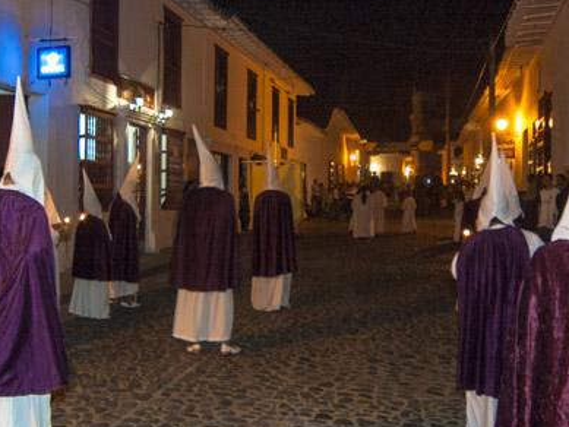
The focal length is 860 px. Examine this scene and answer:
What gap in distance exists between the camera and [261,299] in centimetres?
1115

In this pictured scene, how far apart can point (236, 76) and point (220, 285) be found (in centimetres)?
1797

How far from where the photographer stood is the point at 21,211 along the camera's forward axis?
4.36 metres

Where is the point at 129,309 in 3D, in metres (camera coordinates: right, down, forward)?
(-2.05, 1.26, 11.14)

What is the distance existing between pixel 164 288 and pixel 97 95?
4.27 m

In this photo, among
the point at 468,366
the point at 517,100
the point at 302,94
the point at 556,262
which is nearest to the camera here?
the point at 556,262

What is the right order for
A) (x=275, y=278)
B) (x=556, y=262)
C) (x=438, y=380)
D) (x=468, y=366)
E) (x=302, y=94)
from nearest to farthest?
(x=556, y=262)
(x=468, y=366)
(x=438, y=380)
(x=275, y=278)
(x=302, y=94)

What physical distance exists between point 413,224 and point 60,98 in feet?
60.6

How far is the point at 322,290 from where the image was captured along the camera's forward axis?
13.3 metres

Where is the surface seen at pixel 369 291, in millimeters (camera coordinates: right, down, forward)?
(1271, 1190, 13212)

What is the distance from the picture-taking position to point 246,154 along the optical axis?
88.8 ft

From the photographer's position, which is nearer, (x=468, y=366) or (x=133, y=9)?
(x=468, y=366)

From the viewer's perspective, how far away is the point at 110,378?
281 inches

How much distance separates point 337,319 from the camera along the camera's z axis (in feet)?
34.4

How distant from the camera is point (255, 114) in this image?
28.3 meters

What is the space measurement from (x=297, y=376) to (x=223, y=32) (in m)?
17.5

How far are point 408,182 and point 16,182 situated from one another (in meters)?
54.4

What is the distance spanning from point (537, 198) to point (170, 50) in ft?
28.5

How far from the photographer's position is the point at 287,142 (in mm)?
34204

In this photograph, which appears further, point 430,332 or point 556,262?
point 430,332

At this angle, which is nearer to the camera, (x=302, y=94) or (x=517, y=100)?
(x=517, y=100)

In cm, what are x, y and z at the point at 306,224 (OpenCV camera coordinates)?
(82, 43, 3409)

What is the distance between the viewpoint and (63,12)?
14175 millimetres
